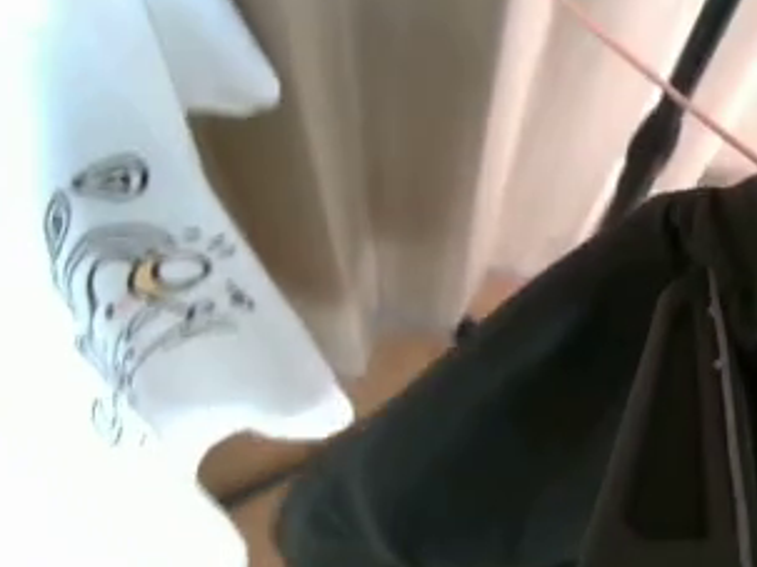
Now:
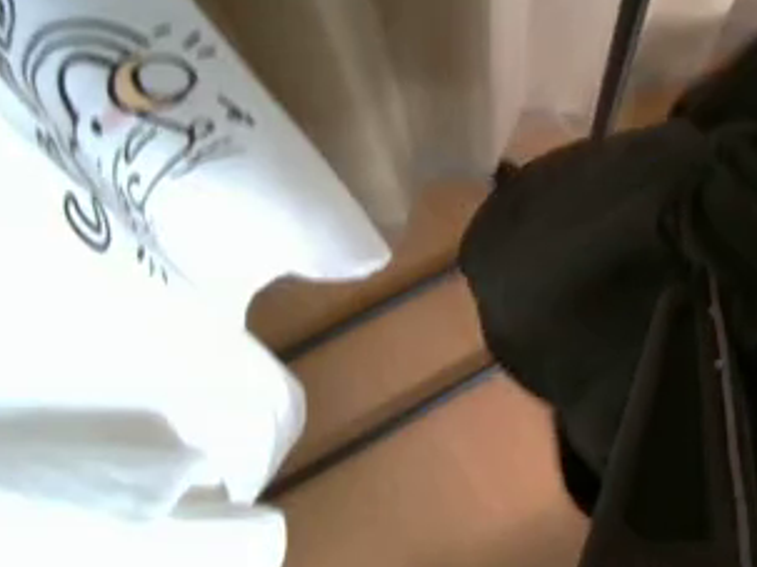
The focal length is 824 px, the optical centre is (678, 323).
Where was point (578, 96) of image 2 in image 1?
[544, 257]
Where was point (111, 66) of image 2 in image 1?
[135, 261]
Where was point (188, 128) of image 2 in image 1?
[189, 309]
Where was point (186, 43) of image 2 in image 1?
[211, 244]
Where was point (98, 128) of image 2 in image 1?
[110, 314]
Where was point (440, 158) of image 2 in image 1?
[404, 311]
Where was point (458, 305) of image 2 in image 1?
hidden
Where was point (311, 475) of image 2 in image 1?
out of view
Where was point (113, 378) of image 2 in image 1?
out of view
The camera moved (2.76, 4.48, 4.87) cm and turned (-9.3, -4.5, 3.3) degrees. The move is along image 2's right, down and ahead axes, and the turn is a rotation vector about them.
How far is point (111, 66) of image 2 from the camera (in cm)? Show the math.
Match in image 1: (135, 261)
Lens distortion: small
Without the rotation = (135, 261) rotated by (9.3, 4.5, -3.3) degrees = (207, 159)
Shift in x = 207 - 111 = 96 px
Pixels from centre = 207 - 678 = -471 px
Depth = (focal length * move right - pixels from centre * move ahead) / shift = (824 * 2.76 - (-471) * 4.87) / 96 = (2274.24 - (-2293.77)) / 96 = 4568.01 / 96 = 47.6 cm
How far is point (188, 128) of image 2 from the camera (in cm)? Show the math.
Match in image 1: (189, 309)
Lens distortion: small
Without the rotation = (189, 309) rotated by (9.3, 4.5, -3.3) degrees = (263, 203)
Shift in x = 263 - 188 = 75 px
Pixels from centre = 263 - 678 = -415 px
Depth = (focal length * move right - pixels from centre * move ahead) / shift = (824 * 2.76 - (-415) * 4.87) / 75 = (2274.24 - (-2021.05)) / 75 = 4295.29 / 75 = 57.3 cm
